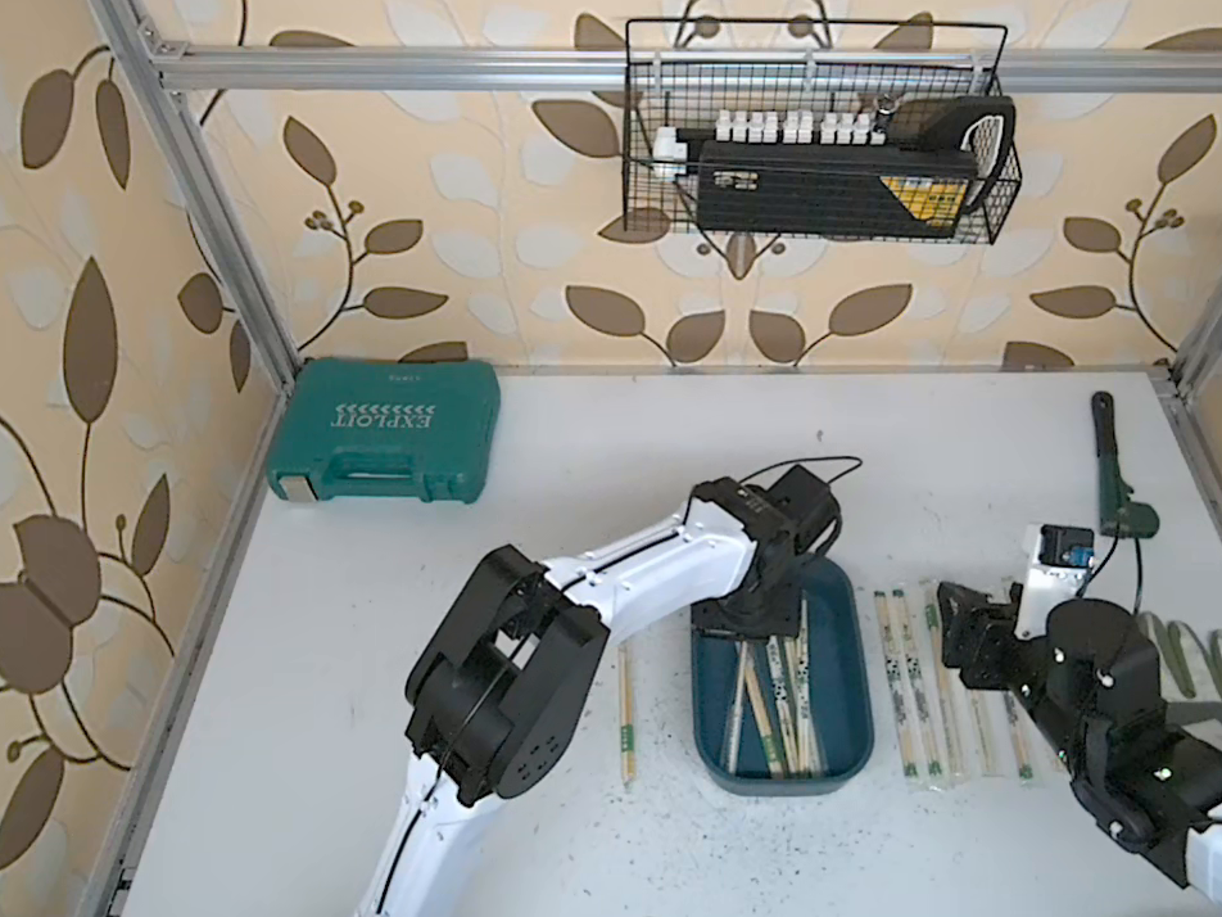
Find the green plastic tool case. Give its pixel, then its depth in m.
(421, 430), 1.110 m
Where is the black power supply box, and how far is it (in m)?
(746, 189), 0.851 m
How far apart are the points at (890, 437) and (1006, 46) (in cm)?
45.5
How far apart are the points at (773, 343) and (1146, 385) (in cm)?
48.3
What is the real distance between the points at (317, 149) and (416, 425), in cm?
31.8
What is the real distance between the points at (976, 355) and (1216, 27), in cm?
45.1
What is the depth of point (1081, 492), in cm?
111.0
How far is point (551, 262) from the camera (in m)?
1.132
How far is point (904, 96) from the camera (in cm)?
95.4
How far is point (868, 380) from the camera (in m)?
1.223
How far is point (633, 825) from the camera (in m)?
0.872
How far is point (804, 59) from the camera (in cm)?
91.9
